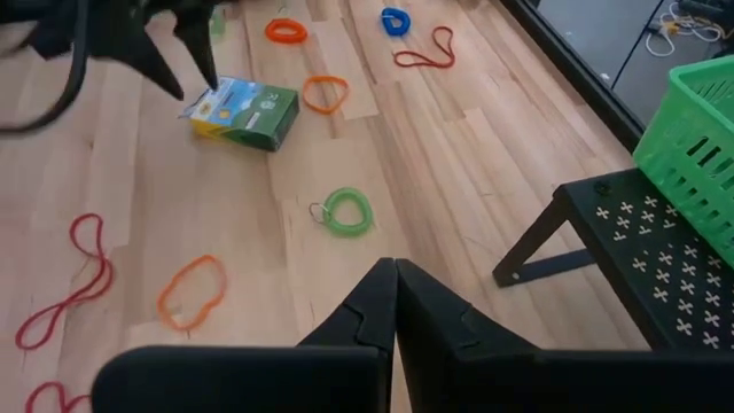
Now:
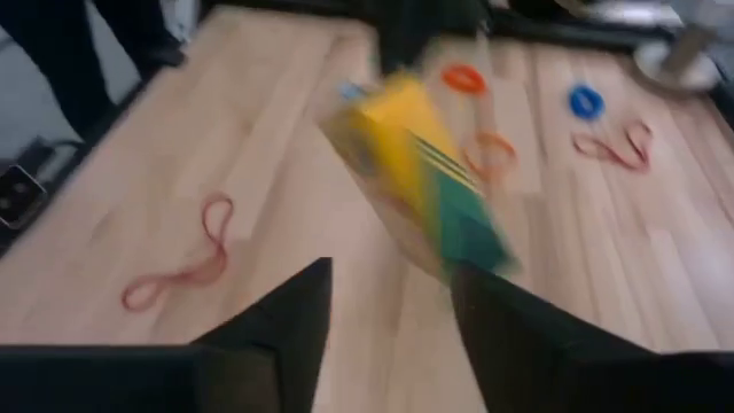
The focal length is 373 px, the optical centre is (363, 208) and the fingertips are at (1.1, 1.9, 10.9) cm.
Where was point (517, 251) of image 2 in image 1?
[369, 163]
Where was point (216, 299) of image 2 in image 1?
[115, 305]
